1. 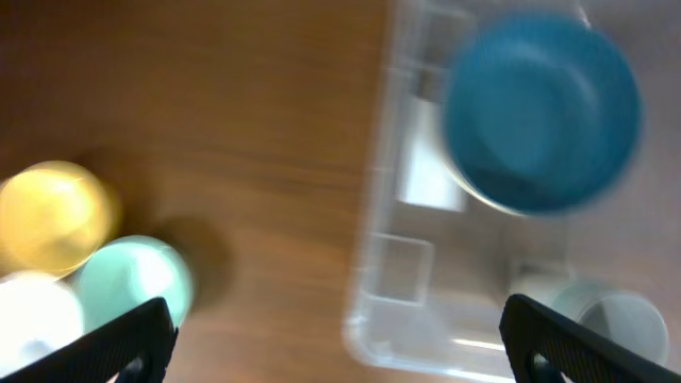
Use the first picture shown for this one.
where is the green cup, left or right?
Left
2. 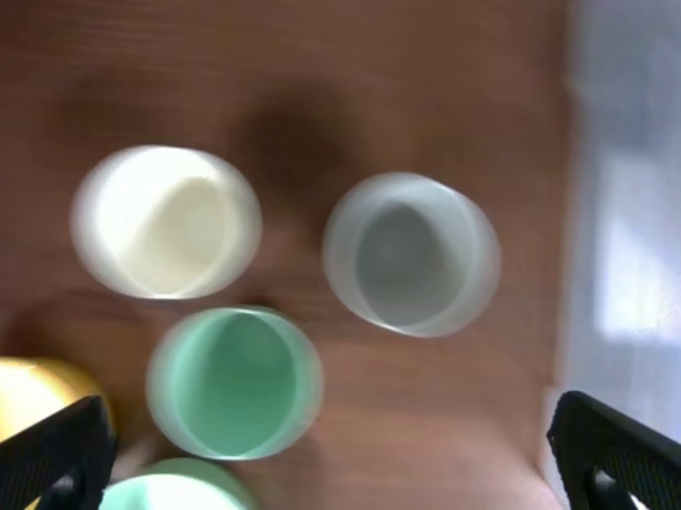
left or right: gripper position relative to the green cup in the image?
Right
